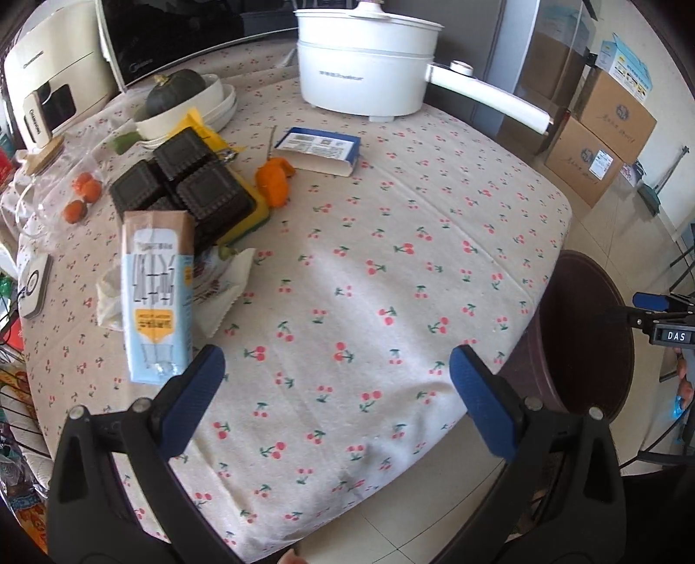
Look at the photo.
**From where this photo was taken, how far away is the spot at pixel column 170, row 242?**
14.3 centimeters.

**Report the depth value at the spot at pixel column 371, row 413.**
16.8 centimeters.

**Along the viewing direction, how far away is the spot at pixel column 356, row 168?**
29.3 centimeters.

